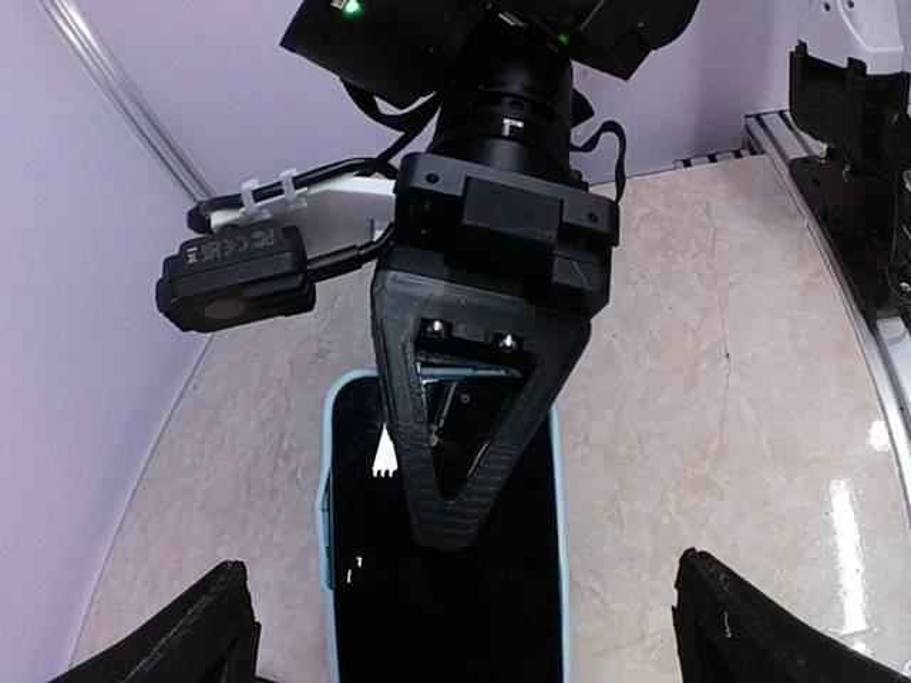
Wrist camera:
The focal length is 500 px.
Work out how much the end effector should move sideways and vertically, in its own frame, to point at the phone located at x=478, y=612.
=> 0.2 inches right / 1.8 inches down.
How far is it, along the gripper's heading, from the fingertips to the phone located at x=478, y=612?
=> 1.0 inches forward.
